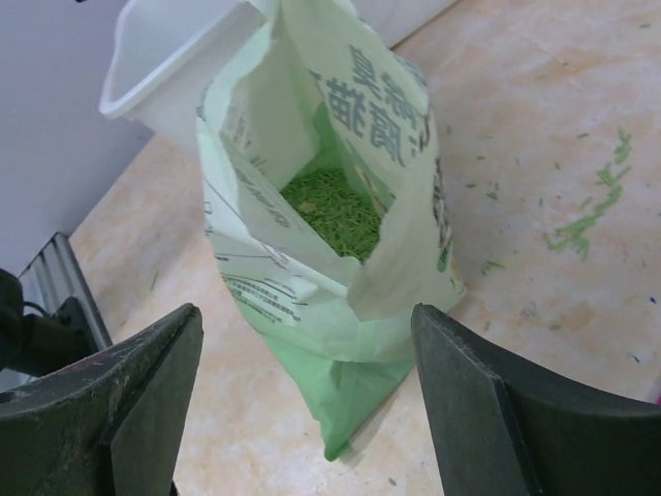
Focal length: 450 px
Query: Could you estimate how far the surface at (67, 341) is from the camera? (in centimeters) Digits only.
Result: 49.9
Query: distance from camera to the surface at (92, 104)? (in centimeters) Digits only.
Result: 70.3
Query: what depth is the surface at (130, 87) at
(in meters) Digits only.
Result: 0.501
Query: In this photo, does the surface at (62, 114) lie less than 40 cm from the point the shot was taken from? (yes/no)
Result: No.
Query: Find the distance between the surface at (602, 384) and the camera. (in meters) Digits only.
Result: 0.236
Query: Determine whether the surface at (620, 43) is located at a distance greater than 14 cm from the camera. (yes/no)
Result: Yes.
